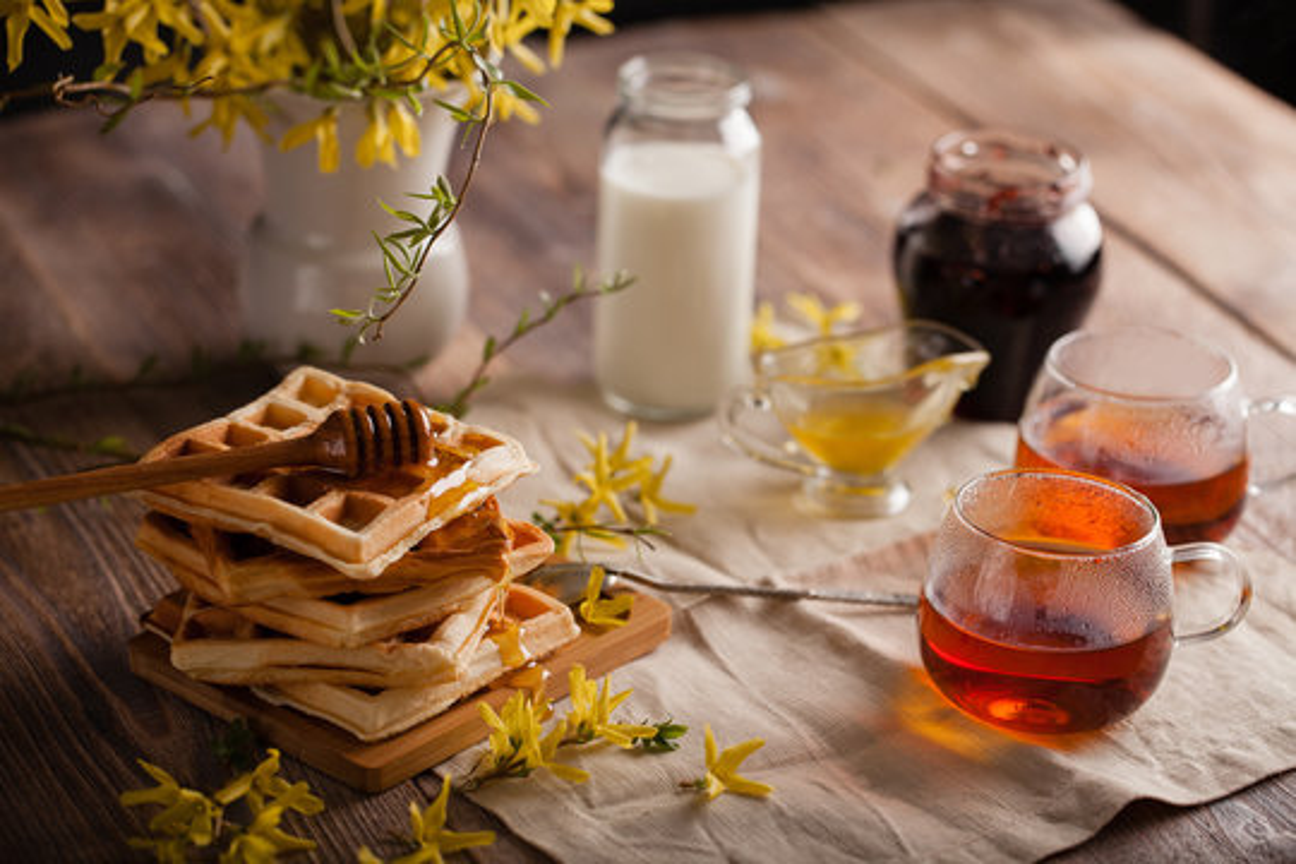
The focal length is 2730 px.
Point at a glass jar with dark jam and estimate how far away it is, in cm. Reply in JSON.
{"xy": [1002, 255], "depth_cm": 117.5}
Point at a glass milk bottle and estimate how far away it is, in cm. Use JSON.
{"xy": [675, 236], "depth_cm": 118.5}
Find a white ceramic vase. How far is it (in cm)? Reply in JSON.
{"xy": [344, 246], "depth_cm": 119.7}
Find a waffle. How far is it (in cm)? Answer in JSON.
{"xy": [308, 577], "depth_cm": 94.1}
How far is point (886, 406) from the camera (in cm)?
112.8
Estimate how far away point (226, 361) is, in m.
1.23
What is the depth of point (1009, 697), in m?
0.98
